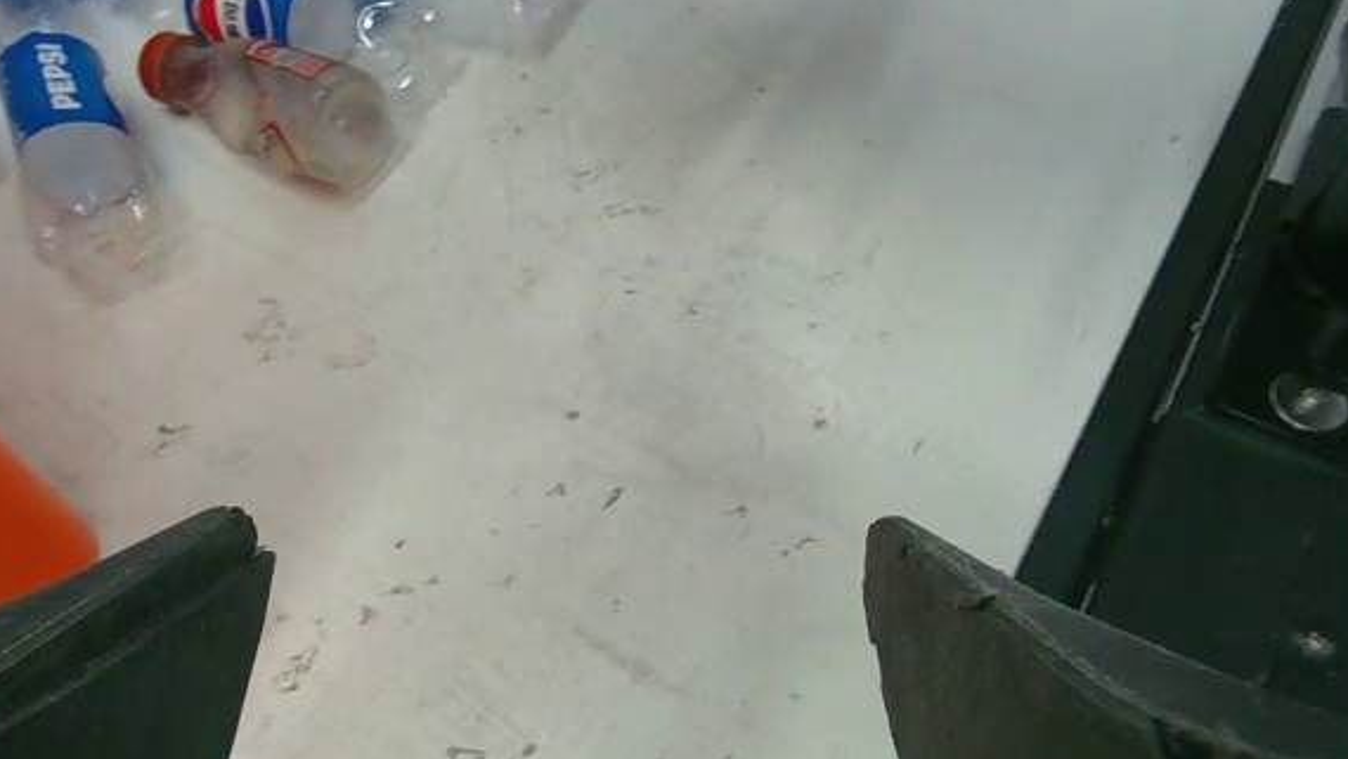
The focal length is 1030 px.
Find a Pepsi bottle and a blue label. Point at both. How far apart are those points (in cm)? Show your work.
Pepsi bottle: at (100, 228), depth ≈ 48.2 cm
Blue label: at (50, 67), depth ≈ 51.6 cm
Difference in the image plane ≈ 9.8 cm
Depth difference = 51.6 - 48.2 = 3.4 cm
Distance = √(difference in the image plane² + depth difference²) = √(9.8² + 3.4²) = 10.4 cm
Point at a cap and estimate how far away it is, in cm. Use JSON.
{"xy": [161, 39], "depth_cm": 55.1}
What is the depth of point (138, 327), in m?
0.504
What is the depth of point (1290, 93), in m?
0.522
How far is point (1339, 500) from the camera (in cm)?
40.8
